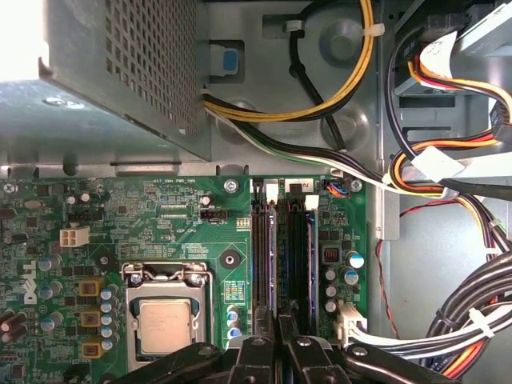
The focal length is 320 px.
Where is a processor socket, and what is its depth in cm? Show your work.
Location: (164, 320)
Opposite edges: (139, 327), (190, 327)
Apparent span = 190 - 139 = 51 px
Physical span ≈ 3.0 cm
Depth = focal length × physical span / apparent span = 320 × 3.0 / 51 = 18.8 cm
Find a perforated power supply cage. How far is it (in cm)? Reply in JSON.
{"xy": [120, 64], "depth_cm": 6.9}
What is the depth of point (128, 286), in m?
0.18
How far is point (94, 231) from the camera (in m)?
0.19
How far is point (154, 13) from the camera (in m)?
0.09
